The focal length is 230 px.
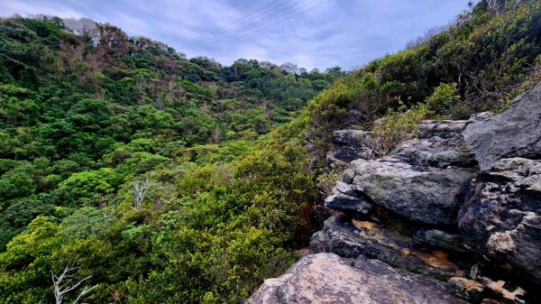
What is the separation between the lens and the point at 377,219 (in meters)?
3.26

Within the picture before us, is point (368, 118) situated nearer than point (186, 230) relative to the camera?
No

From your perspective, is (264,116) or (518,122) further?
(264,116)

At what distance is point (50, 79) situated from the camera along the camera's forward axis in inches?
818

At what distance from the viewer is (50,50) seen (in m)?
23.1

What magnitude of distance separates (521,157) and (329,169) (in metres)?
3.86

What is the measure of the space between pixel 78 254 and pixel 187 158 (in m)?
10.2

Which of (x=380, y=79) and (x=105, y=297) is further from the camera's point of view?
(x=380, y=79)

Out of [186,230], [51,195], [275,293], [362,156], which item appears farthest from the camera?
[51,195]

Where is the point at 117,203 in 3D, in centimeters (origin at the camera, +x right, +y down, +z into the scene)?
(-622, 209, 953)

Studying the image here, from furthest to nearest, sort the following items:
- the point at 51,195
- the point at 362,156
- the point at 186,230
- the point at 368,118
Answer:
the point at 51,195 → the point at 368,118 → the point at 362,156 → the point at 186,230

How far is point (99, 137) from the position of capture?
1712 cm

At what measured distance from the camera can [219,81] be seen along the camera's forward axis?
40.3 meters

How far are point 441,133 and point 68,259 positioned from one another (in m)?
7.65

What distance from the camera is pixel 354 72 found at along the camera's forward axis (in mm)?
9719

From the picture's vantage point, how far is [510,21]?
19.5 ft

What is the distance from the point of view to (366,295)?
217 cm

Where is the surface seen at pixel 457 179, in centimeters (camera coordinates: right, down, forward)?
(202, 29, 253)

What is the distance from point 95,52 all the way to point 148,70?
6911 mm

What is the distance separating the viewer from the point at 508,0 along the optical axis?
8164 millimetres

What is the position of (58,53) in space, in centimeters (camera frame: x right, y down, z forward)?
(-2172, -1005, 2395)

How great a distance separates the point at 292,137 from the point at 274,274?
519 cm

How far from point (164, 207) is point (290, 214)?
3760 mm
